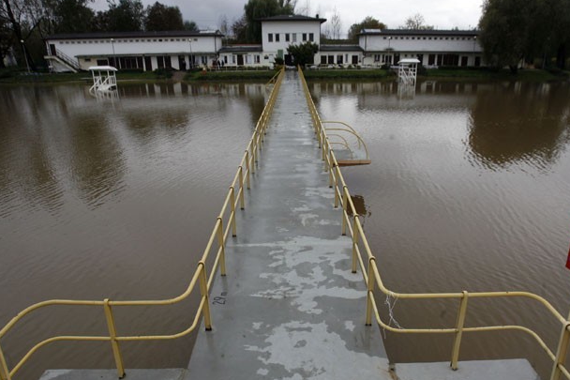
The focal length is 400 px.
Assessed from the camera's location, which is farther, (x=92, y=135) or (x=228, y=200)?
(x=92, y=135)

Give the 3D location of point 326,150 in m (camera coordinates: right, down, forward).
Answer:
(1.18, -1.10, 11.29)

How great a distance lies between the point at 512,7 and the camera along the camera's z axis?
162ft

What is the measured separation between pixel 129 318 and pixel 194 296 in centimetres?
115

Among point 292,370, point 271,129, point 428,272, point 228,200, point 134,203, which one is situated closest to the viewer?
point 292,370

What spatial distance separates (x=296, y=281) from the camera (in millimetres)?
5740

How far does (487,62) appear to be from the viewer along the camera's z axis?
59.2 metres

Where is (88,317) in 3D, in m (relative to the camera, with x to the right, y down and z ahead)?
(-3.40, 2.21, 7.01)

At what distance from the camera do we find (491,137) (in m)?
19.9

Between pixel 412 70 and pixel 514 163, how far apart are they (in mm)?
40745

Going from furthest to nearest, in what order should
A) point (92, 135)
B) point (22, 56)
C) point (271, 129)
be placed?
1. point (22, 56)
2. point (92, 135)
3. point (271, 129)

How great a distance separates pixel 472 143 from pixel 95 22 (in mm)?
77308

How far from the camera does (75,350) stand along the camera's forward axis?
6250 mm

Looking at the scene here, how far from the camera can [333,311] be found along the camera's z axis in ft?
16.6

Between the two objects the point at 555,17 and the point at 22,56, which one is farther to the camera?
the point at 22,56

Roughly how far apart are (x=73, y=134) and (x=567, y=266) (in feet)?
74.8

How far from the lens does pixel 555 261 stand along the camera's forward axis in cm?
847

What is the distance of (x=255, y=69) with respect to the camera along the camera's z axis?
56.2m

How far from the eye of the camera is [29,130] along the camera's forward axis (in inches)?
883

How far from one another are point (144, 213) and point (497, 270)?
8.95 metres

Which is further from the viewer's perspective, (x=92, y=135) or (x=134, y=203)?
(x=92, y=135)

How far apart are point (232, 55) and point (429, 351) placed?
5990cm

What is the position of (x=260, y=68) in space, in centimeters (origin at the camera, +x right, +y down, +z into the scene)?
(-346, -1700, 5706)
